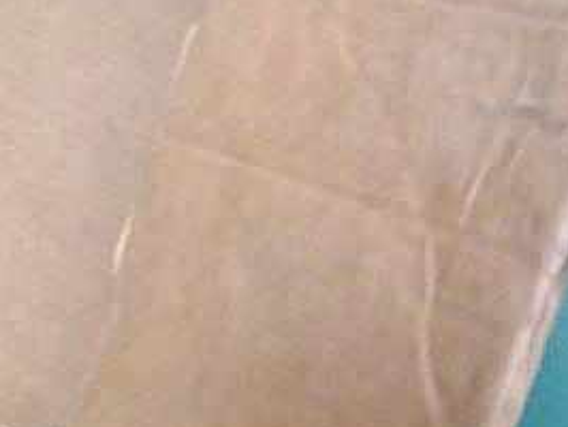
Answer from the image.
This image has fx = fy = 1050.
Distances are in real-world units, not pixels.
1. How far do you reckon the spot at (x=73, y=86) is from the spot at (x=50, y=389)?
Around 8.3cm.
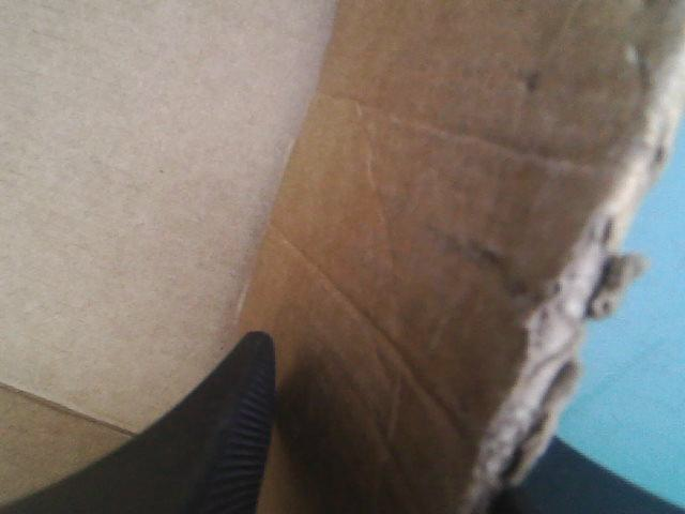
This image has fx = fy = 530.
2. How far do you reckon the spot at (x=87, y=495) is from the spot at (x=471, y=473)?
Around 4.7cm.
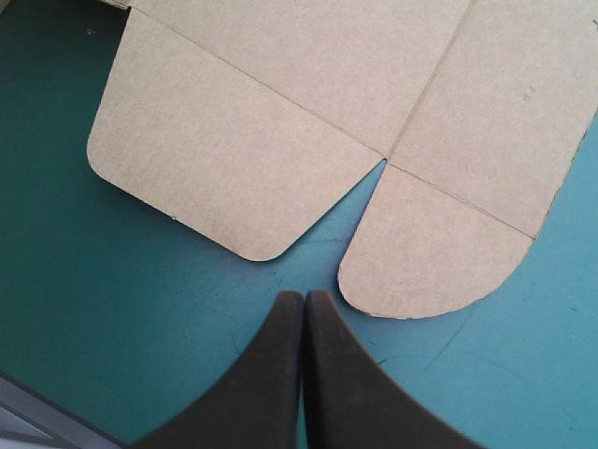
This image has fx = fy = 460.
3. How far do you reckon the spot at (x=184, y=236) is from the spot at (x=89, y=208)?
Around 6.0cm.
